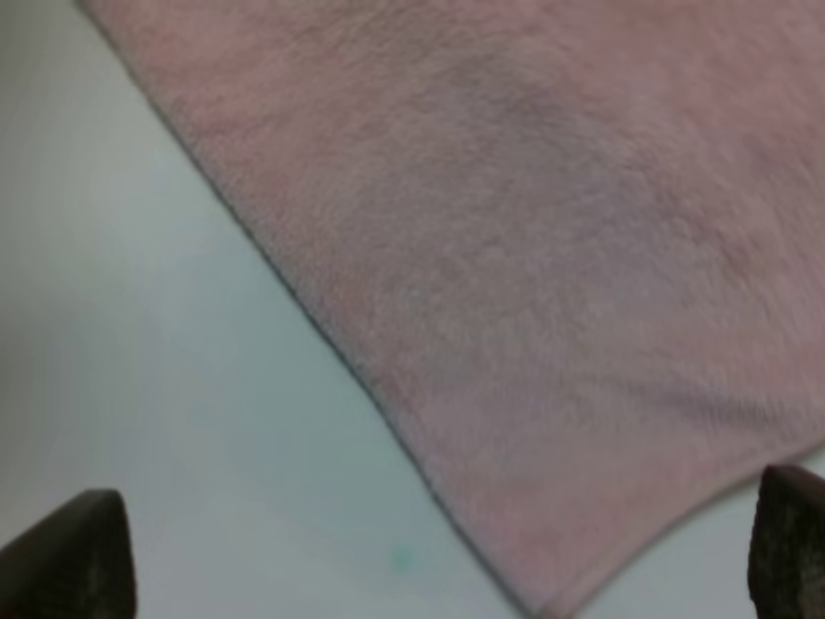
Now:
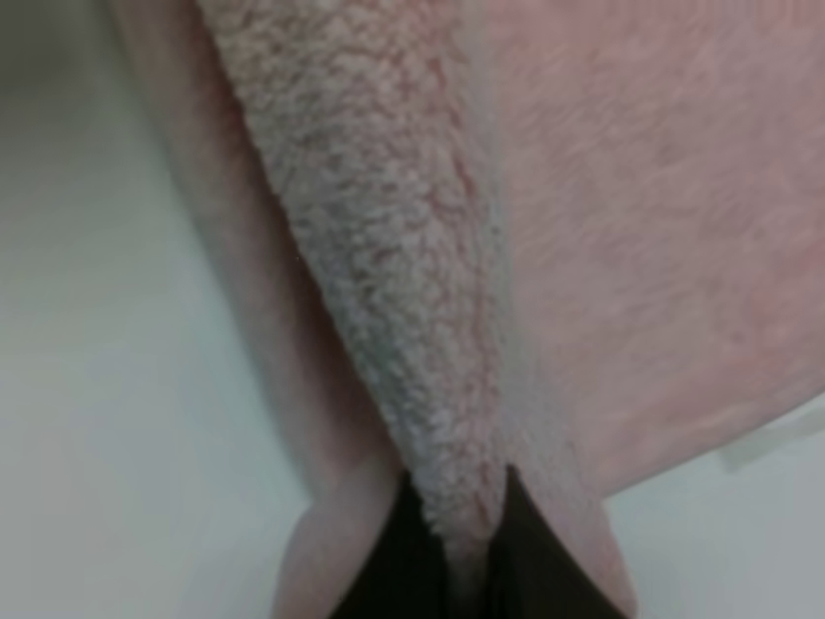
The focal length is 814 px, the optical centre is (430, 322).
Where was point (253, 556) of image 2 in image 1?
[350, 598]
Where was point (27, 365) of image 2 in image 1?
[165, 471]
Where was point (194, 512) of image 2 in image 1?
[300, 568]
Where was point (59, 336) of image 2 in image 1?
[185, 446]
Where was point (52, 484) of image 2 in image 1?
[192, 562]
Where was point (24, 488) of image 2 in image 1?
[171, 569]
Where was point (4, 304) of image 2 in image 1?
[144, 428]
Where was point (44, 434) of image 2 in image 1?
[182, 523]
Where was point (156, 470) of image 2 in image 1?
[267, 539]
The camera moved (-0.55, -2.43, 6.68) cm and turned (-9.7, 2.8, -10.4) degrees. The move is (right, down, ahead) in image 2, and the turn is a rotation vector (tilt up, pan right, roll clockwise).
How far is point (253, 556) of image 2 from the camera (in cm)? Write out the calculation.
Same point in image 1: (350, 598)
Lens distortion: small
Corrected for the turn = (350, 598) rotated by (9.7, -2.8, 10.4) degrees = (279, 432)
Disparity in y = 432 - 556 = -124 px
Pixels from centre = 432 - 322 = 110 px
Depth = (focal length · move down - pixels from centre · move ahead) / disparity = (814 · (-2.43) - 110 · 6.68) / (-124) = (-1978.02 - 734.8) / (-124) = -2712.82 / (-124) = 21.9 cm
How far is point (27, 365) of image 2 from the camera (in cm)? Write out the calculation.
Same point in image 1: (165, 471)
Lens distortion: small
Corrected for the turn = (165, 471) rotated by (9.7, -2.8, 10.4) degrees = (113, 280)
Disparity in x = 113 - 27 = 86 px
Pixels from centre = 113 - 430 = -317 px
Depth = (focal length · move right - pixels from centre · move ahead) / disparity = (814 · (-0.55) - (-317) · 6.68) / 86 = (-447.7 - (-2117.56)) / 86 = 1669.86 / 86 = 19.4 cm
